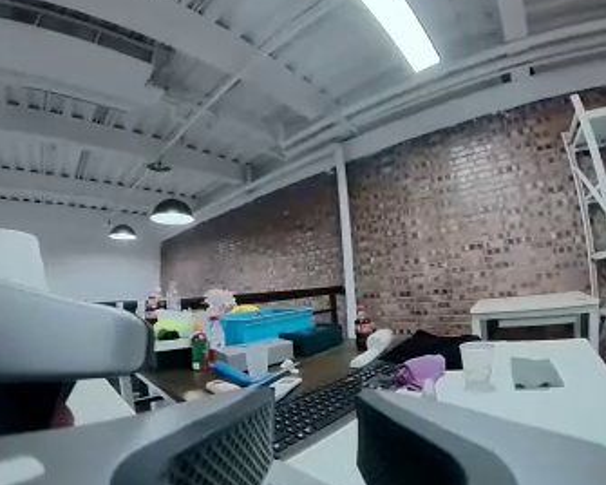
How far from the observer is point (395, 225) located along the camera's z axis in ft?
8.35

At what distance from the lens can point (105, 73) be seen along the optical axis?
163.7 centimetres

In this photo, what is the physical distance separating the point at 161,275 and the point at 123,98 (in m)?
4.78

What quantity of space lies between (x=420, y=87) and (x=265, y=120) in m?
1.74

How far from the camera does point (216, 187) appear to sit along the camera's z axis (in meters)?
4.83

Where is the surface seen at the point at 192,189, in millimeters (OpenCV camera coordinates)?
(-2081, -1014, 4954)

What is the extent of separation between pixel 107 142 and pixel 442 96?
11.742ft

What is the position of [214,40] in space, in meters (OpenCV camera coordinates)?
(-0.664, -1.490, 1.731)

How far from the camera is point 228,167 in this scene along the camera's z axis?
3.88 m

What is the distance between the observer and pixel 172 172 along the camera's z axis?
4.22m

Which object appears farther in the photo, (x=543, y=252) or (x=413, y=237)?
(x=413, y=237)

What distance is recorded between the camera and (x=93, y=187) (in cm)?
399.3

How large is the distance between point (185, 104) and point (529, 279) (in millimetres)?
3309

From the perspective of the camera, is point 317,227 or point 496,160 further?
point 317,227

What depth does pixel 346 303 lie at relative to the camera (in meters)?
2.68

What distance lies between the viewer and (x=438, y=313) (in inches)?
85.59

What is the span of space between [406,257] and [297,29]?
2.03 m

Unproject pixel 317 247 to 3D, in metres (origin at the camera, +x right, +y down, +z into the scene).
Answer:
(0.167, 0.051, 3.166)

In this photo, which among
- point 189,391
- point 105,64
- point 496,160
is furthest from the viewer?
point 496,160

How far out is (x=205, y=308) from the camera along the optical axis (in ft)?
5.07

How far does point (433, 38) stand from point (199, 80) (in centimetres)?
210.1

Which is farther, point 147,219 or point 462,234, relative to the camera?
point 147,219

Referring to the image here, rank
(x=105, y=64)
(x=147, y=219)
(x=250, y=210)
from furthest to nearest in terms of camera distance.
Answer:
(x=147, y=219) > (x=250, y=210) > (x=105, y=64)
